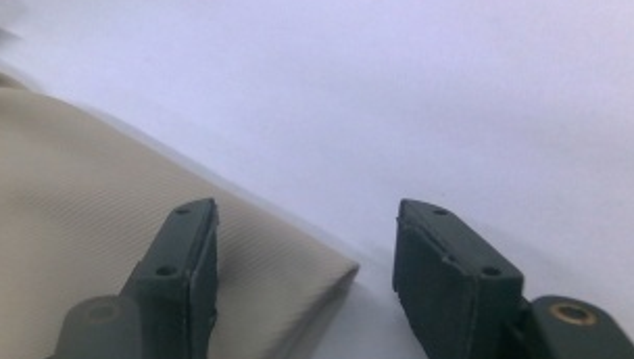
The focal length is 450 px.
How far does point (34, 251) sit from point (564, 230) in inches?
5.14

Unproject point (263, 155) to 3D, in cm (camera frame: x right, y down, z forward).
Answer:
(-1.6, -0.7, 13.4)

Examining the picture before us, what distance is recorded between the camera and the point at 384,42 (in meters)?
0.16

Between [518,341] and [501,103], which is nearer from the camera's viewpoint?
[518,341]

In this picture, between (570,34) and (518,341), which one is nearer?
(518,341)

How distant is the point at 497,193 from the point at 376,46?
6.6 cm

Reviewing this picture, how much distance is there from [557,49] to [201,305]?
139 millimetres

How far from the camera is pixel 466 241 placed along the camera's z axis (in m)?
0.08

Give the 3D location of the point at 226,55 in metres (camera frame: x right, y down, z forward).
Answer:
(-0.032, -0.044, 0.161)

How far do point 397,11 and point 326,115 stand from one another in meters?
0.06

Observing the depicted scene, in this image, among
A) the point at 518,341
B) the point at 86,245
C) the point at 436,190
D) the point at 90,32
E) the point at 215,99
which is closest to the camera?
the point at 518,341

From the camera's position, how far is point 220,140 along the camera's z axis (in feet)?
0.45

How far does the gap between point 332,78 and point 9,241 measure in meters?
0.11

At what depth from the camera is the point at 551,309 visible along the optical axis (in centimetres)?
6.6

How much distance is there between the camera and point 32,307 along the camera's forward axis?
0.304 ft

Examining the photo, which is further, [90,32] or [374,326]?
[90,32]

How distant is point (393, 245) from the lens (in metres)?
0.12

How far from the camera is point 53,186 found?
0.12m

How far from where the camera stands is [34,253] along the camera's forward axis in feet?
0.34

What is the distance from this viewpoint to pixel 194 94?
0.15m

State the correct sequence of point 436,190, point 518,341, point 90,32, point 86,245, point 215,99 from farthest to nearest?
1. point 90,32
2. point 215,99
3. point 436,190
4. point 86,245
5. point 518,341

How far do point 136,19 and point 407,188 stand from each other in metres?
0.13

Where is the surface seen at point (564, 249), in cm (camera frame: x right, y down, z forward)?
(5.9, 1.7, 11.5)
